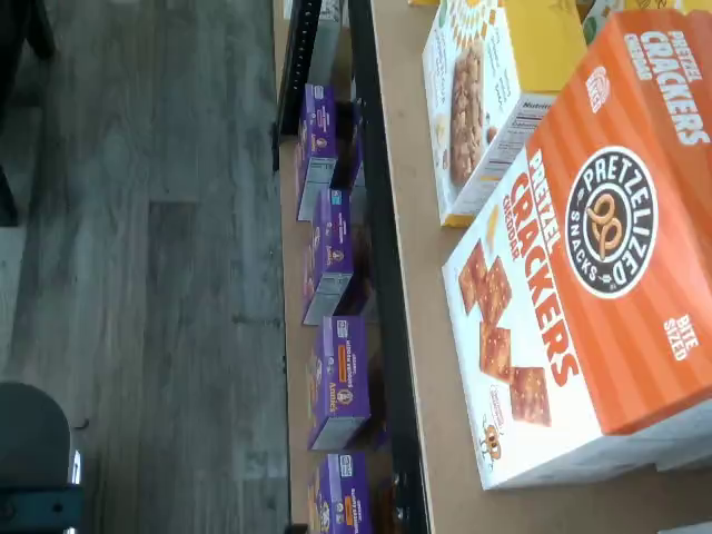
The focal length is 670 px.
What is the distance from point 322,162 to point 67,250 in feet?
1.570

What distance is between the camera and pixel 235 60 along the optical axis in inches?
56.44

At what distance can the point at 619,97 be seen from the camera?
24.8 cm

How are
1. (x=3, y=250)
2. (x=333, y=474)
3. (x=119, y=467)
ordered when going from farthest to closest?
(x=3, y=250)
(x=119, y=467)
(x=333, y=474)

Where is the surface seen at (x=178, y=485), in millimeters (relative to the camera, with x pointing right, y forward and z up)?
(-283, 1022, -312)

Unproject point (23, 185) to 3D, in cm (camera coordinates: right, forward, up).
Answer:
(-60.4, 119.5, 16.6)

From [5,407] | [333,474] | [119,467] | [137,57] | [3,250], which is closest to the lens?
[5,407]

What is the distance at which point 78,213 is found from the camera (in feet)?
3.911

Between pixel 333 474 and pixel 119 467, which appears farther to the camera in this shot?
pixel 119 467

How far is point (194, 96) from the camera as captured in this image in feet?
4.488

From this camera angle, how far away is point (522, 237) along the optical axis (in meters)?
0.320

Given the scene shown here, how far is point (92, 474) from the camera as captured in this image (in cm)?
100.3

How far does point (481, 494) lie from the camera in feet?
1.232

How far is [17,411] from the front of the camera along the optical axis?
708mm

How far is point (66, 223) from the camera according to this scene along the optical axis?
117.9 centimetres

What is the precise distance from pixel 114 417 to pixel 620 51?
0.980 m

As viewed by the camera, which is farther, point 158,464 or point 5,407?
point 158,464

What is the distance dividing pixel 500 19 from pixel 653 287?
0.645 feet

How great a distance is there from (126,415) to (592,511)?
0.839m

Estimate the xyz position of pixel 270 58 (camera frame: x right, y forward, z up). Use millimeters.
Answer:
(-205, 1457, 477)

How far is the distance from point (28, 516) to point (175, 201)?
2.313 ft

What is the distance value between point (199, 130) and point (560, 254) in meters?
1.158

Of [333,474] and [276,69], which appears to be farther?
[276,69]
